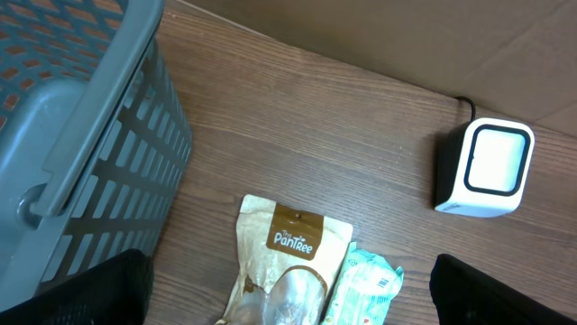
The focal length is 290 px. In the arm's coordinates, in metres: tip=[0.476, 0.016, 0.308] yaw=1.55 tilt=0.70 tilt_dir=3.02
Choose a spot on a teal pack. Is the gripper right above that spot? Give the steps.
Teal pack: at (370, 283)
Where the gripper would land: (268, 244)
Gap right in the picture: about 0.130 m
Gap up in the picture: about -0.048 m
Picture right, in the arm's axes = (cos(yaw), sin(yaw)) = (cos(1.55), sin(1.55)) = (0.021, 1.000)
Picture up, in the arm's axes = (-sin(yaw), cos(yaw)) = (-1.000, 0.021)
Move = gap right * picture right + gap up * picture up = 0.130 * (0.021, 1.000) + (-0.048) * (-1.000, 0.021) = (0.051, 0.129) m
Target = tip + move = (0.476, 0.016) + (0.051, 0.129) = (0.527, 0.145) m
Length of the move = sqrt(0.051^2 + 0.129^2) = 0.139 m
Lined up (within 0.02 m)? 0.139 >= 0.02, so no
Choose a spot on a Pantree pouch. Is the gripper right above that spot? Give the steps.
Pantree pouch: at (293, 240)
Where the gripper would land: (268, 244)
Gap right in the picture: about 0.031 m
Gap up in the picture: about 0.005 m
Picture right, in the arm's axes = (cos(yaw), sin(yaw)) = (cos(1.55), sin(1.55)) = (0.021, 1.000)
Picture up, in the arm's axes = (-sin(yaw), cos(yaw)) = (-1.000, 0.021)
Move = gap right * picture right + gap up * picture up = 0.031 * (0.021, 1.000) + 0.005 * (-1.000, 0.021) = (-0.004, 0.031) m
Target = tip + move = (0.476, 0.016) + (-0.004, 0.031) = (0.472, 0.047) m
Length of the move = sqrt((-0.004)^2 + 0.031^2) = 0.031 m
Lined up (within 0.02 m)? 0.031 >= 0.02, so no
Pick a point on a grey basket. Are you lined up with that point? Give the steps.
Grey basket: at (96, 135)
Where the gripper would land: (268, 244)
Gap right in the picture: about -0.094 m
Gap up in the picture: about 0.059 m
Picture right, in the arm's axes = (cos(yaw), sin(yaw)) = (cos(1.55), sin(1.55)) = (0.021, 1.000)
Picture up, in the arm's axes = (-sin(yaw), cos(yaw)) = (-1.000, 0.021)
Move = gap right * picture right + gap up * picture up = -0.094 * (0.021, 1.000) + 0.059 * (-1.000, 0.021) = (-0.061, -0.093) m
Target = tip + move = (0.476, 0.016) + (-0.061, -0.093) = (0.415, -0.077) m
Length of the move = sqrt((-0.061)^2 + (-0.093)^2) = 0.111 m
Lined up (within 0.02 m)? 0.111 >= 0.02, so no
